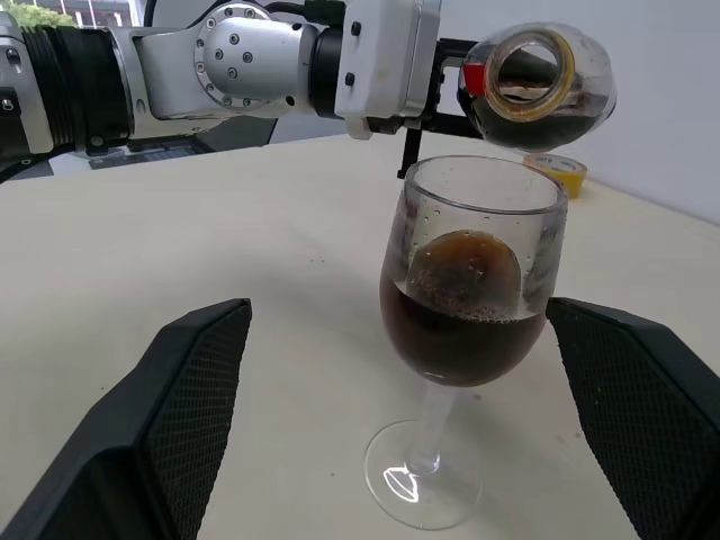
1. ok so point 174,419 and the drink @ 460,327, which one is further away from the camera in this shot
The drink @ 460,327
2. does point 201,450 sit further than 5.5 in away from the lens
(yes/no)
No
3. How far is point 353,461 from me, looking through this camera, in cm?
26.1 cm
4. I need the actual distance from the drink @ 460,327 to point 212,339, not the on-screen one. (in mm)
112 mm
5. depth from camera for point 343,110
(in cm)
20.2 cm
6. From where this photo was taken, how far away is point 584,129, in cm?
17.9 cm
